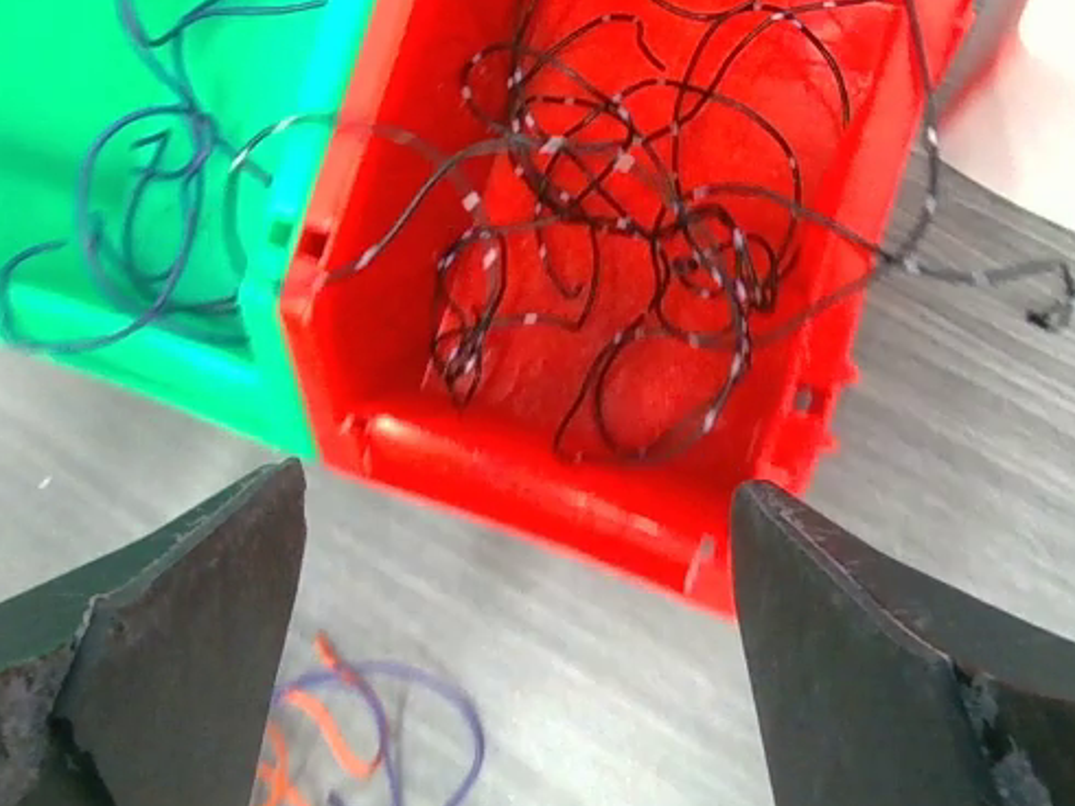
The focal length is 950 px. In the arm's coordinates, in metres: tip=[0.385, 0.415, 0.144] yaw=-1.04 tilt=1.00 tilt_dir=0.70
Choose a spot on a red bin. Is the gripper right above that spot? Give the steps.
Red bin: at (539, 471)
Spot straight below the gripper: (608, 488)
Gap right in the image ≈ -0.016 m
Gap up in the image ≈ 0.004 m
Image right, in the arm's axes = (cos(yaw), sin(yaw)) = (cos(-1.04), sin(-1.04)) = (0.506, -0.862)
Image up, in the arm's axes = (-sin(yaw), cos(yaw)) = (0.862, 0.506)
Move = gap right * image right + gap up * image up = -0.016 * (0.506, -0.862) + 0.004 * (0.862, 0.506) = (-0.005, 0.016) m
Target = tip + move = (0.385, 0.415) + (-0.005, 0.016) = (0.380, 0.431) m
Distance to move = sqrt((-0.005)^2 + 0.016^2) = 0.017 m
Lined up (within 0.02 m)? 0.017 < 0.02, so yes
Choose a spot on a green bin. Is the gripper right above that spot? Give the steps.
Green bin: at (25, 77)
Spot straight below the gripper: (608, 488)
Gap right in the image ≈ -0.163 m
Gap up in the image ≈ 0.114 m
Image right, in the arm's axes = (cos(yaw), sin(yaw)) = (cos(-1.04), sin(-1.04)) = (0.506, -0.862)
Image up, in the arm's axes = (-sin(yaw), cos(yaw)) = (0.862, 0.506)
Move = gap right * image right + gap up * image up = -0.163 * (0.506, -0.862) + 0.114 * (0.862, 0.506) = (0.016, 0.198) m
Target = tip + move = (0.385, 0.415) + (0.016, 0.198) = (0.401, 0.613) m
Distance to move = sqrt(0.016^2 + 0.198^2) = 0.199 m
Lined up (within 0.02 m)? 0.199 >= 0.02, so no
